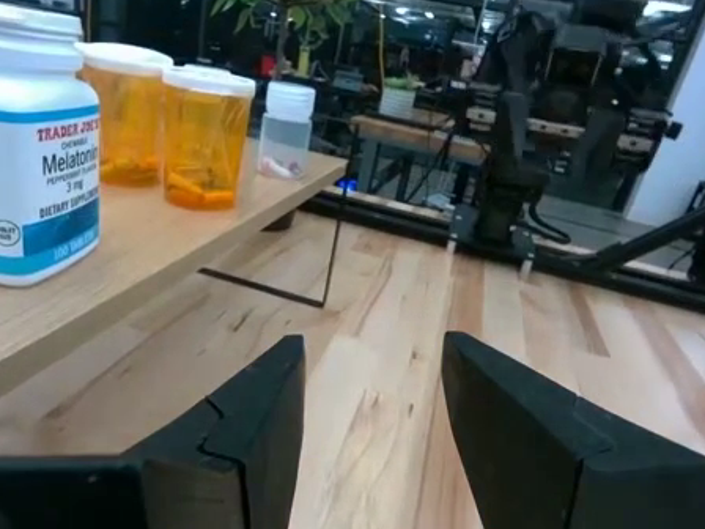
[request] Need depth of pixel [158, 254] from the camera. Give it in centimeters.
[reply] ~20.1 cm
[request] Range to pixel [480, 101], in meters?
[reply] ~0.523 m
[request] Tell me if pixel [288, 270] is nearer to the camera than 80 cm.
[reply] yes
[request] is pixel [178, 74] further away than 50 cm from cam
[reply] no
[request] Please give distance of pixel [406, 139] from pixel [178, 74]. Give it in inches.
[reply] ~74.9 in
